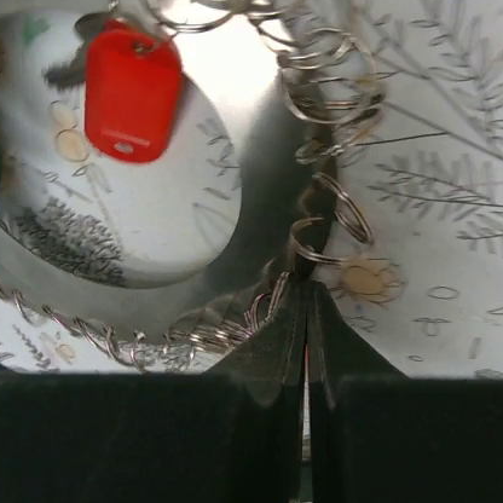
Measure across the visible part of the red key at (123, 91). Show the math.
True span ≈ 2.6 cm
Edges: (86, 83), (178, 104)
Span in the image = √((178 − 86)² + (104 − 83)²) = 94 px
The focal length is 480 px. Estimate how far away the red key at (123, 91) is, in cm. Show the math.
Distance = focal length × true span / span in the image = 480 × 2.6 / 94 = 13.3 cm
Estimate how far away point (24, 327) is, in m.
0.210
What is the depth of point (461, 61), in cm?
10.8
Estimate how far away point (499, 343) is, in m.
0.141
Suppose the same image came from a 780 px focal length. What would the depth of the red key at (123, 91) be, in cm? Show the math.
Distance = focal length × true span / span in the image = 780 × 2.6 / 94 = 21.6 cm
